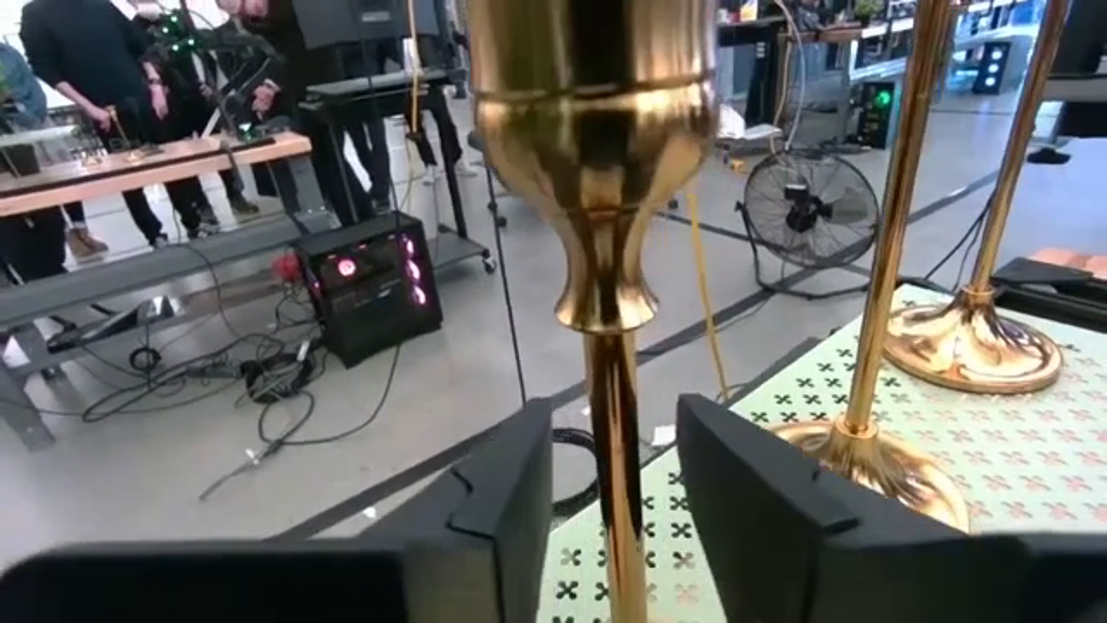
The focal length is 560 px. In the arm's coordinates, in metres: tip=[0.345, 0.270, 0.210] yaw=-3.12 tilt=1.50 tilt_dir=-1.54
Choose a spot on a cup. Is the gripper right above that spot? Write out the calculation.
Cup: pixel (592, 104)
Where the gripper would land: below the image
Error right in the image ≈ -0.001 m
Error up in the image ≈ -0.016 m (measured parallel to the ground, though from here the point appears above the landing spot)
Image right, in the arm's axes = (cos(yaw), sin(yaw)) = (cos(-3.12), sin(-3.12)) = (-1.000, -0.022)
Image up, in the arm's axes = (-sin(yaw), cos(yaw)) = (0.022, -1.000)
Move = error right * image right + error up * image up = -0.001 * (-1.000, -0.022) + (-0.016) * (0.022, -1.000) = (0.001, 0.016) m
Target = tip + move = (0.345, 0.270) + (0.001, 0.016) = (0.346, 0.286) m
Length of the move = sqrt(0.001^2 + 0.016^2) = 0.016 m
Lined up (within 0.02 m)? 0.016 < 0.02, so yes
